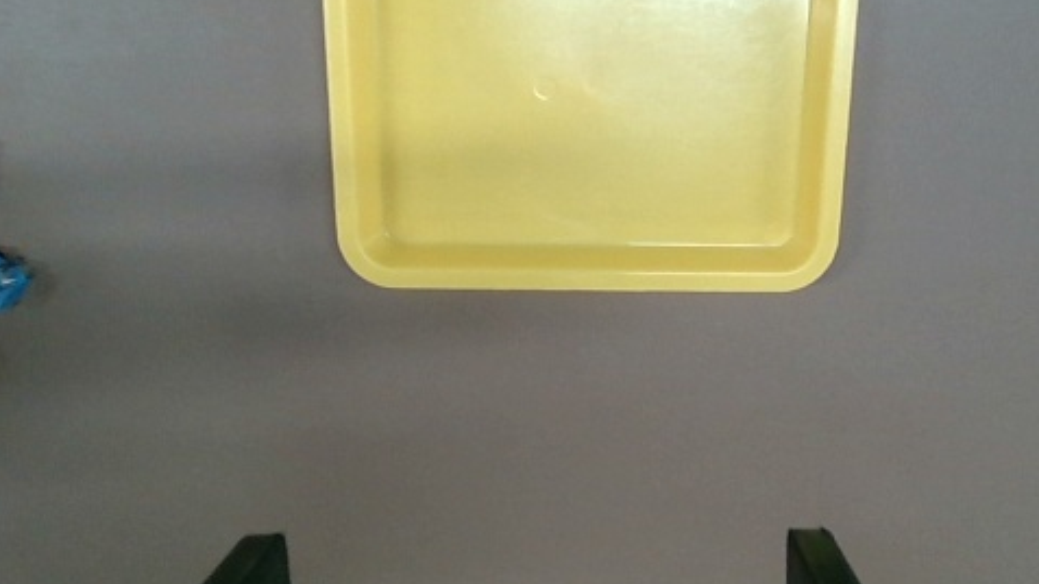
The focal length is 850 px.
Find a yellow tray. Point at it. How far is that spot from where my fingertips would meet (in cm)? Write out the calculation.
Where the fingertips would meet: pixel (539, 545), depth: about 16.4 cm
Yellow tray: pixel (593, 66), depth: about 55.9 cm
Ahead = object depth - fingertip depth = 55.9 - 16.4 = 39.5 cm
Right of the fingertips: about 1.0 cm
Down from the fingertips: about -17.4 cm
Distance = sqrt(ahead^2 + right^2 + down^2) = sqrt(39.5^2 + 1.0^2 + (-17.4)^2) = 43.2 cm
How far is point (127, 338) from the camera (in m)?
0.604
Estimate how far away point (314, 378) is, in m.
0.610
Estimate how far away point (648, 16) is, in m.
0.551
